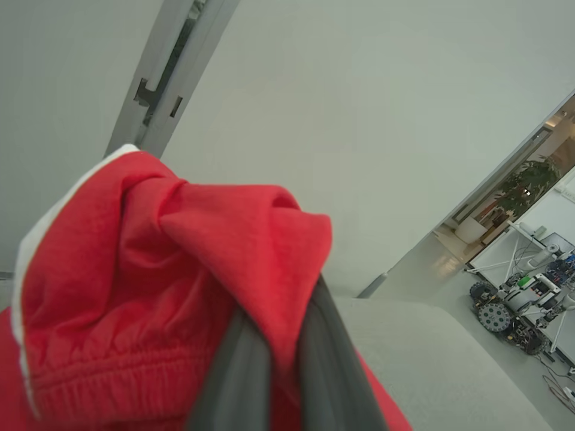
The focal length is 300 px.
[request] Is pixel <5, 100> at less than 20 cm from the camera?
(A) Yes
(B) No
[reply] (B) No
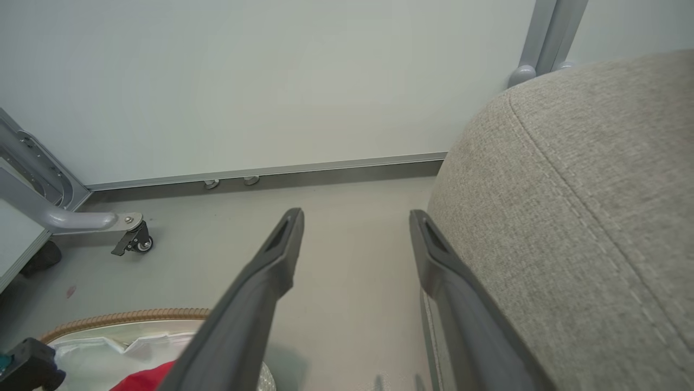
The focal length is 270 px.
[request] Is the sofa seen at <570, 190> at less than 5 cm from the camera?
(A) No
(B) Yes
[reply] (A) No
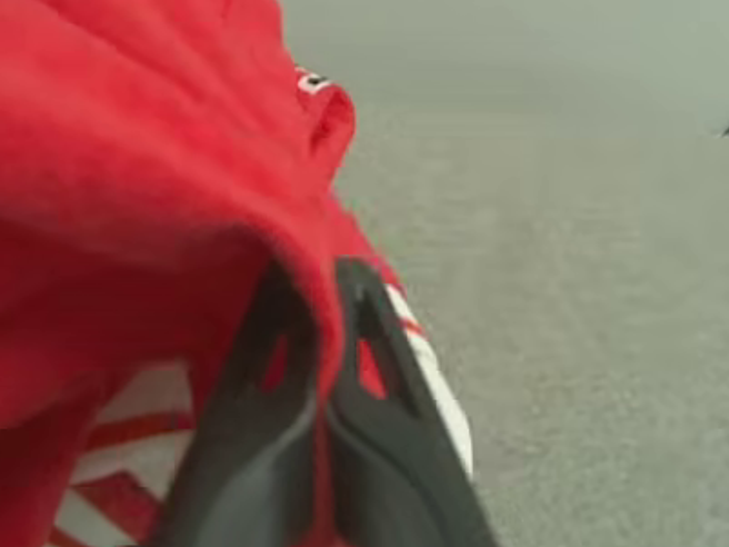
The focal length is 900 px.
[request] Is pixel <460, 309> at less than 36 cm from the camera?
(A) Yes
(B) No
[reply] (A) Yes
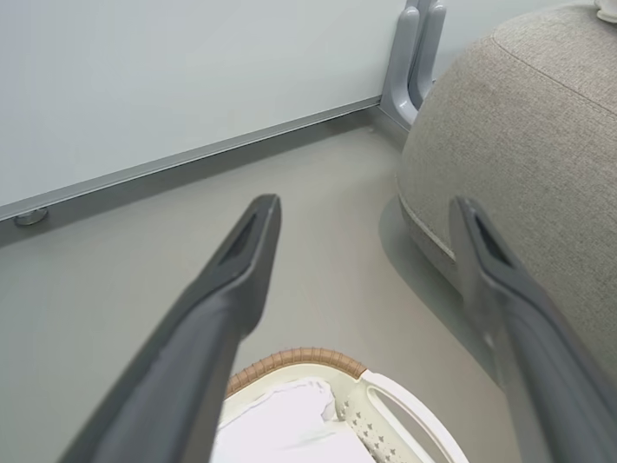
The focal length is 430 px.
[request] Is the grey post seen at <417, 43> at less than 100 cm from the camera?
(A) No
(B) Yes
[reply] (B) Yes
